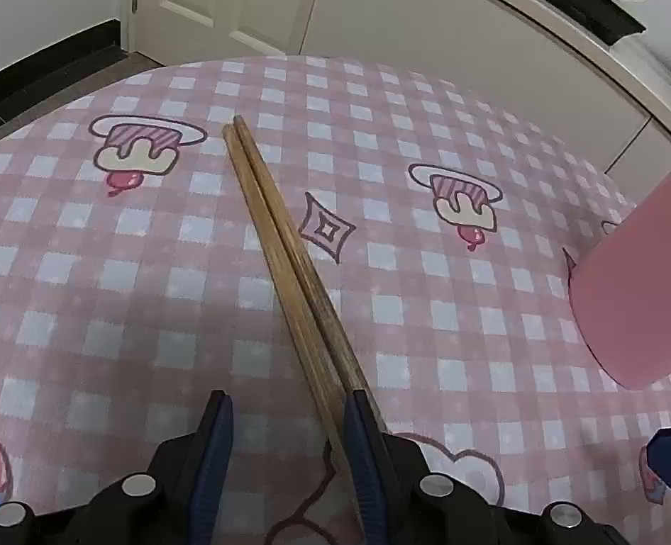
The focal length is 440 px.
the depth at the surface at (479, 182)?
=> 8.8 inches.
Ranking the surface at (301, 538) and the surface at (484, 485) by distance from the camera, which comes out farther?
=> The surface at (484, 485).
Which one is closer up, the surface at (416, 7) or the surface at (446, 96)?
=> The surface at (446, 96).
How far off is the surface at (572, 249) from the surface at (416, 7)?
=> 12.5 inches.
Find the distance between the surface at (572, 249) and the camera.
=> 8.7 inches.
Can you estimate how far the surface at (479, 182) is from the surface at (301, 538)?
=> 7.4 inches.
